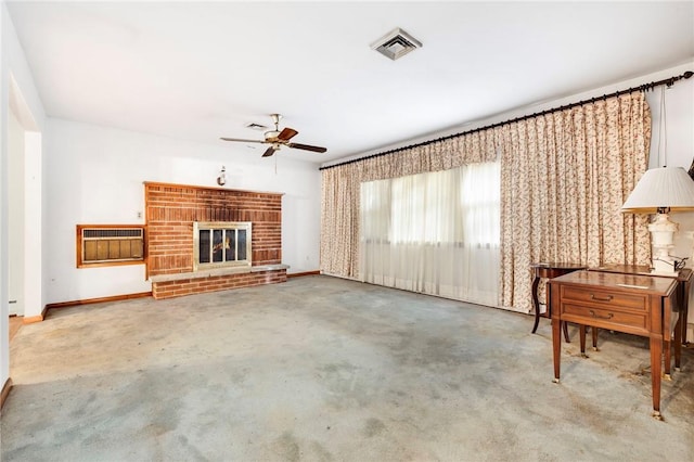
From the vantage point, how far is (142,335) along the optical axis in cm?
307

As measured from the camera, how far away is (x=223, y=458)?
4.67 feet

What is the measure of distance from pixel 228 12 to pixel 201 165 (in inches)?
149

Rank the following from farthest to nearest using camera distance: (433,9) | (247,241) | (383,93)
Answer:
1. (247,241)
2. (383,93)
3. (433,9)

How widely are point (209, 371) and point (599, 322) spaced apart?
2695 millimetres

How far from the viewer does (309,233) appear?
23.0 ft

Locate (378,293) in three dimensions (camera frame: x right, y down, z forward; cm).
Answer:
(53, 103, 503)

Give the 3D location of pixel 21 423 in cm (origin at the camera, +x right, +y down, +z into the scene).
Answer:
(-180, 106, 168)

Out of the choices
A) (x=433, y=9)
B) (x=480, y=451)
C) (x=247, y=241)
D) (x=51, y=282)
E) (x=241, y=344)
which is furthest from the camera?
(x=247, y=241)

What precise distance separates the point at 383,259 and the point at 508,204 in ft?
8.07

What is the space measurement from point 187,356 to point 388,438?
1.86 m

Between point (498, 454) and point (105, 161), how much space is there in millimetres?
5733

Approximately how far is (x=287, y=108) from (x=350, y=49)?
4.88 ft

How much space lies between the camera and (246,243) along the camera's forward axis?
19.2ft

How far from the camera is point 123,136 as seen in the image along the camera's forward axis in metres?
4.68

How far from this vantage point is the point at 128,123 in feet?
14.4

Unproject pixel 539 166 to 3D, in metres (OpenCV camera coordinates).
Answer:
(2.30, -0.77, 3.64)

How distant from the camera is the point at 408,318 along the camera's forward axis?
3650 millimetres

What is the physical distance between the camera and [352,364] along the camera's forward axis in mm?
2408

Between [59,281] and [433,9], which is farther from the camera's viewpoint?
[59,281]

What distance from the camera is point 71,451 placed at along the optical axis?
4.83ft

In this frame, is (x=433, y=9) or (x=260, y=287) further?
(x=260, y=287)

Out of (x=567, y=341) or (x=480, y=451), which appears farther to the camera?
(x=567, y=341)
